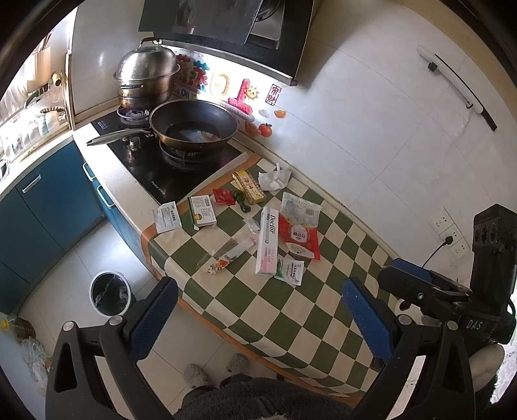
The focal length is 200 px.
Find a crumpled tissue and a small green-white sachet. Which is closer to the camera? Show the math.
Crumpled tissue: pixel (273, 179), depth ≈ 71.1 cm
Small green-white sachet: pixel (291, 270), depth ≈ 55.7 cm
Depths: 55.7 < 71.1
Answer: small green-white sachet
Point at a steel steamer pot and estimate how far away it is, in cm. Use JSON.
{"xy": [147, 79], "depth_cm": 53.5}
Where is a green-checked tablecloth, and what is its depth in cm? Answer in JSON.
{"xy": [291, 304], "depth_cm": 50.2}
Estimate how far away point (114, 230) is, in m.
1.109
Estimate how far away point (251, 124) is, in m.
0.756
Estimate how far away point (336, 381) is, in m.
0.403
